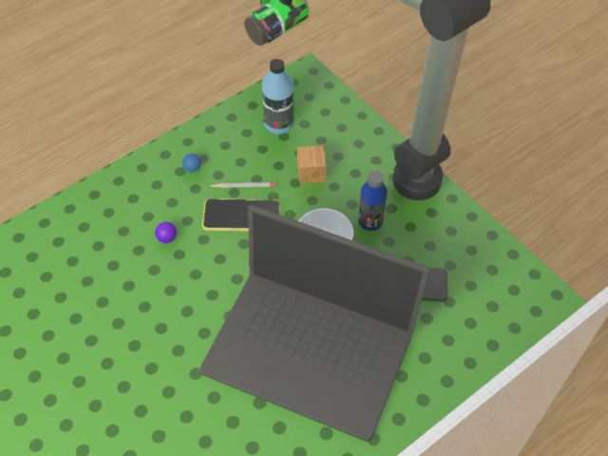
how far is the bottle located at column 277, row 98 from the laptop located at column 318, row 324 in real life 48 centimetres
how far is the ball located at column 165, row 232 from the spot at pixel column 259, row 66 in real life 170 centimetres
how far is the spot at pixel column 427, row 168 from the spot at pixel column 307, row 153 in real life 25 centimetres
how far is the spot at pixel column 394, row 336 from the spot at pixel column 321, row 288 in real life 16 centimetres
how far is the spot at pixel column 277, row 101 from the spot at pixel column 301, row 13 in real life 24 centimetres
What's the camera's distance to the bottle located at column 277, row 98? 169 centimetres
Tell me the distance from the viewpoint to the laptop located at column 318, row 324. 151 centimetres
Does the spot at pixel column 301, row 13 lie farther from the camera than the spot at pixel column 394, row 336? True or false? true
